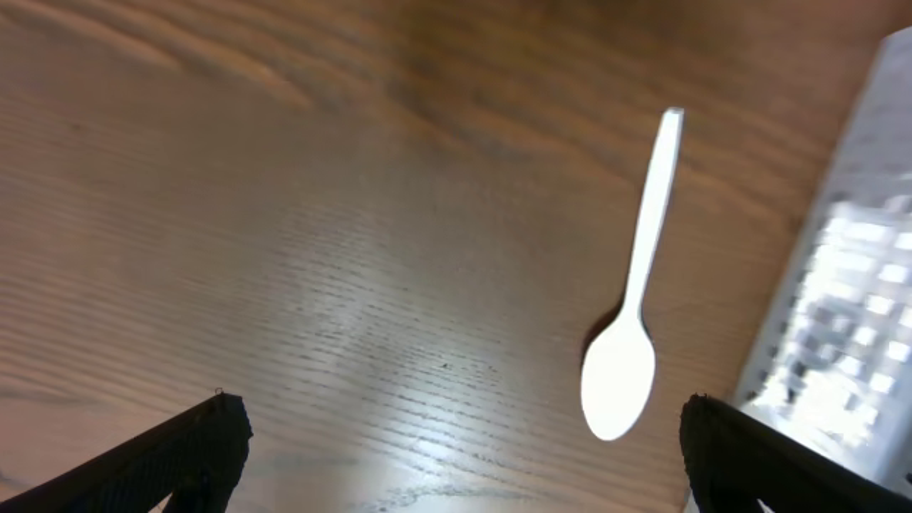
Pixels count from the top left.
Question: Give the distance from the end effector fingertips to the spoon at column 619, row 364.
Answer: 16.9 centimeters

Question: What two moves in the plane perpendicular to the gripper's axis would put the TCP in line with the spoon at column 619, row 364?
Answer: 8.4 centimeters right, 8.3 centimeters down

